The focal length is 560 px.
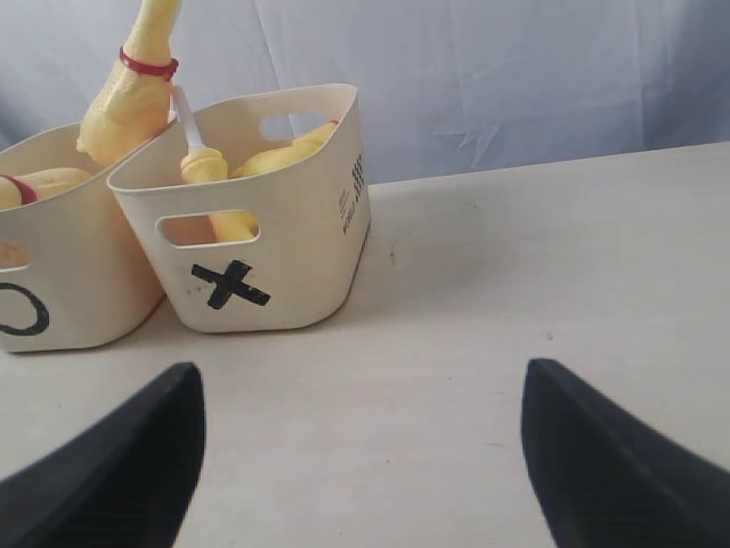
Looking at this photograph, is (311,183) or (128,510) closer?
(128,510)

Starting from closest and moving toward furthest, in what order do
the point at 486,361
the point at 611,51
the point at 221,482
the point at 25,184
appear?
1. the point at 221,482
2. the point at 486,361
3. the point at 25,184
4. the point at 611,51

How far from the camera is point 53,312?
0.461 m

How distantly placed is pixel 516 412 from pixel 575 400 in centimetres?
27.0

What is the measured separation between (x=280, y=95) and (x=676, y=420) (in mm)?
464

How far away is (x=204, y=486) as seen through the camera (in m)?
0.344

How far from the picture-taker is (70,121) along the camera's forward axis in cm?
88.2

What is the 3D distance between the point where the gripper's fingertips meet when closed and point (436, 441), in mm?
241

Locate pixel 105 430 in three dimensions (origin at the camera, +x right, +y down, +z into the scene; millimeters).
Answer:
(-40, 28, 88)

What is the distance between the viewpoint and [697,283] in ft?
1.391

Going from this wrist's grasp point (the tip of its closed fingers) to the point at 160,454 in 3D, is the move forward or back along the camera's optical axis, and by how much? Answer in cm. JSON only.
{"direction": "back", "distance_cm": 2.4}

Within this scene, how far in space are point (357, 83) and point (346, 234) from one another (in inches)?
14.36

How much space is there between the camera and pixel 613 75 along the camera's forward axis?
0.711m

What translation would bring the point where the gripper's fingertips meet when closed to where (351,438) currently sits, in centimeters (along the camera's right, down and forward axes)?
(-0.6, 8.7, 23.5)

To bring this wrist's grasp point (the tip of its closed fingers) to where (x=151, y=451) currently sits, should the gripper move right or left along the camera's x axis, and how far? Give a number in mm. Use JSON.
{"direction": "left", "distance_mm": 34}

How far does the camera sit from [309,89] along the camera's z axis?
59.0 cm

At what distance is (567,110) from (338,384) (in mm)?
525

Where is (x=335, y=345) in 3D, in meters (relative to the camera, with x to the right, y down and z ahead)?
(-0.021, 0.073, 0.436)

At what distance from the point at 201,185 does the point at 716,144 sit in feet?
1.811

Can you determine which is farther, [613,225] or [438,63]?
[438,63]

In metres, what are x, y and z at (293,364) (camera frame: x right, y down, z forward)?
(-0.053, 0.086, 0.426)

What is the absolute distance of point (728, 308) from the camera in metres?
0.396

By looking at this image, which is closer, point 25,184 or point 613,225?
point 25,184

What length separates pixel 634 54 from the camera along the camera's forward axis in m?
0.695

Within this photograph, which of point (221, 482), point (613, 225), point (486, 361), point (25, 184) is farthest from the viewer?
point (613, 225)

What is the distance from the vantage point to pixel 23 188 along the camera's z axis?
1.544ft

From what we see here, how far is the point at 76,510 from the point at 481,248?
1.564 feet
